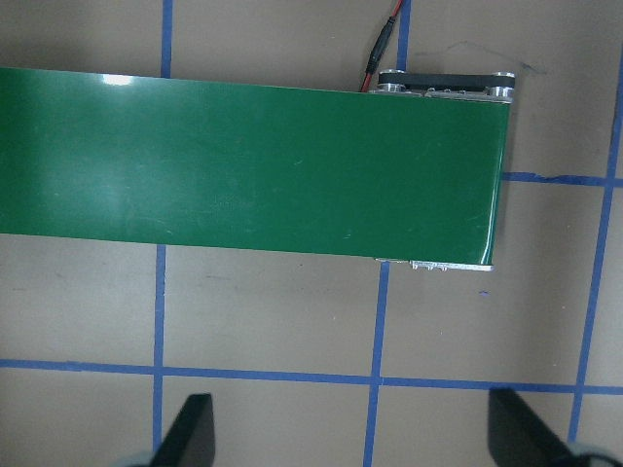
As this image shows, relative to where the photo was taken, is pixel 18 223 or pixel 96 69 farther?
pixel 96 69

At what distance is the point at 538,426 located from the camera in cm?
11.9

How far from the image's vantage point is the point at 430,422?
52.2 cm

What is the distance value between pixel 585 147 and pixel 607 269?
0.460 feet

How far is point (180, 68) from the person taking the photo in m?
0.459

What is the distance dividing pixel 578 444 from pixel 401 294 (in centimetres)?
28.6

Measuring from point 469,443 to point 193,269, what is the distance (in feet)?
1.239

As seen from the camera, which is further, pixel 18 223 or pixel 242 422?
pixel 242 422

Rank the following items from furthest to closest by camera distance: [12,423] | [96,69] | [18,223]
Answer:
1. [12,423]
2. [96,69]
3. [18,223]

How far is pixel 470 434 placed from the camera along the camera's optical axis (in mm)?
526

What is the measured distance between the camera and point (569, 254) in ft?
1.636

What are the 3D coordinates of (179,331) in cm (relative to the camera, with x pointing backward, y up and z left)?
(-49.8, -10.9, 15.0)

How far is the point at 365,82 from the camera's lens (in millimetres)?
461

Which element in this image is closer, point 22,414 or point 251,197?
point 251,197

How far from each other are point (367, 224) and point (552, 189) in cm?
22.5

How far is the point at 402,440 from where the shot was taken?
52.4 cm

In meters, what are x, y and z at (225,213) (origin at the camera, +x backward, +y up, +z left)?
(-0.410, 0.018, 0.082)

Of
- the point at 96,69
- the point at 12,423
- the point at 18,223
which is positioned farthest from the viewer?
the point at 12,423

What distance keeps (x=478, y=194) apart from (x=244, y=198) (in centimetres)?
21.5

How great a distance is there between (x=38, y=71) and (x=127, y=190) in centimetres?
12.6

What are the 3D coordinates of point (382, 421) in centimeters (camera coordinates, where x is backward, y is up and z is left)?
(-52.0, -21.9, -7.7)

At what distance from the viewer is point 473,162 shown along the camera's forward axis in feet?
1.351

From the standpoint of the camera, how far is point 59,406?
0.507m
